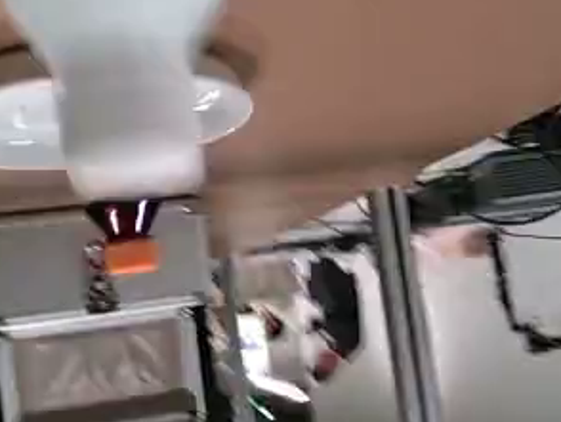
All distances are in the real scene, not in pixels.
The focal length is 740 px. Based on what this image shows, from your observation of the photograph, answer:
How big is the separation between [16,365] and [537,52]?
28.66 inches

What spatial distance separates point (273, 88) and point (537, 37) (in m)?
0.16

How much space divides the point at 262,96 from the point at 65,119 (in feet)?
1.11

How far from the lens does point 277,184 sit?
841 mm

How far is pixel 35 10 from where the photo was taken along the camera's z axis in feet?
0.48

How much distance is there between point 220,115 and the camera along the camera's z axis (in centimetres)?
45.5

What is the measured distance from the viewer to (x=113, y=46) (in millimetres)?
147

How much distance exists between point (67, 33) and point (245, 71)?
282mm

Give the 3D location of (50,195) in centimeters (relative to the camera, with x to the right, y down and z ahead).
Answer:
(-22.2, -1.5, 70.1)

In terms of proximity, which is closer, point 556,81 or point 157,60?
point 157,60

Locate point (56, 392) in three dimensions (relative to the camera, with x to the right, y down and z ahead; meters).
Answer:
(-0.291, 0.235, 0.933)

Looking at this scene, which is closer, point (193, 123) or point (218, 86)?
point (193, 123)

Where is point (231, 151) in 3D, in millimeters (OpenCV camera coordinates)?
(-43, -51, 638)

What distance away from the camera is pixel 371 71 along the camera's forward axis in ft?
1.52

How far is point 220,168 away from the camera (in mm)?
699

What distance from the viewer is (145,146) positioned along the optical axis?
148mm

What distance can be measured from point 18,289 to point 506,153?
1.905ft

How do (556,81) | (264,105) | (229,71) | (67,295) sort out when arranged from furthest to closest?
1. (67,295)
2. (556,81)
3. (264,105)
4. (229,71)

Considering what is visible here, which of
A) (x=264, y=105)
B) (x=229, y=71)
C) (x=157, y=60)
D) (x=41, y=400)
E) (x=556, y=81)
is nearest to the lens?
(x=157, y=60)

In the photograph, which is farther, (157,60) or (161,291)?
(161,291)

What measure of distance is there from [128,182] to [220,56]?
0.25m

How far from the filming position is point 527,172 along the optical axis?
89.1cm

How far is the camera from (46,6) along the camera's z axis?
14.6 cm
